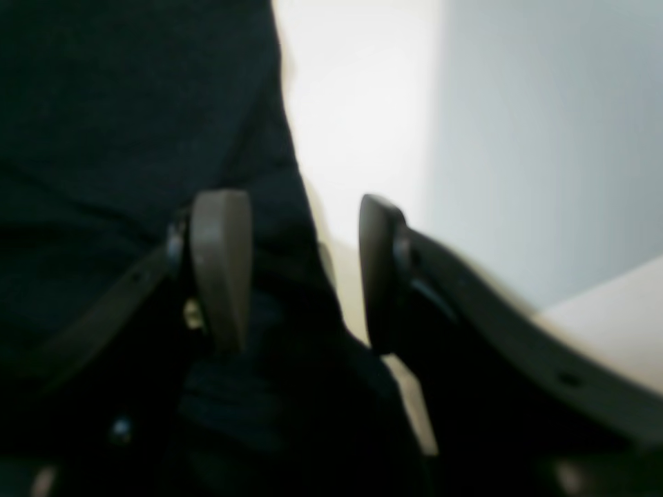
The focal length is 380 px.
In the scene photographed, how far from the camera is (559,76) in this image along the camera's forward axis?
16.0 cm

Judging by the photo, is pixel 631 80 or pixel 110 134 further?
pixel 631 80

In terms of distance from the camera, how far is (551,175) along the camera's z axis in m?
0.159

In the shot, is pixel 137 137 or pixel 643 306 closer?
pixel 137 137

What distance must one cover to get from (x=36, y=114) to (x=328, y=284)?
4.73 inches

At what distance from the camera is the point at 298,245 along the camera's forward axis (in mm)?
137

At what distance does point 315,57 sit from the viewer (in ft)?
0.472

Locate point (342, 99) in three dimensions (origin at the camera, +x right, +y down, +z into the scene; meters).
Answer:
(0.004, -0.057, 0.145)

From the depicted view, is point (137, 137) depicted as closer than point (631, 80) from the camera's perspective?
Yes

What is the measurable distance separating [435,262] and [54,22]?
0.155 m

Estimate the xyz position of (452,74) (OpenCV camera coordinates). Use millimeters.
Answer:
(47, -69, 153)

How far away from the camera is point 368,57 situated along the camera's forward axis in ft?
0.483

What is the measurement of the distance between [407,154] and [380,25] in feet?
0.168

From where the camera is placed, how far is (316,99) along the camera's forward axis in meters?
0.144

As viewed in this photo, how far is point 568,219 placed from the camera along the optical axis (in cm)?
16.1

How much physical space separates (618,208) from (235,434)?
173 millimetres

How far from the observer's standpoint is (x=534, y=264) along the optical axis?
6.21 inches

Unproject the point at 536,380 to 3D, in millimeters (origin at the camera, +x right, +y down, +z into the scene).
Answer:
(29, 19, 56)

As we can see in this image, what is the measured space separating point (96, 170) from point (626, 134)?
0.210m

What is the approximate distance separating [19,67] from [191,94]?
0.061 m

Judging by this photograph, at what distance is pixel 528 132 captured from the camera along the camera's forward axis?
0.518ft
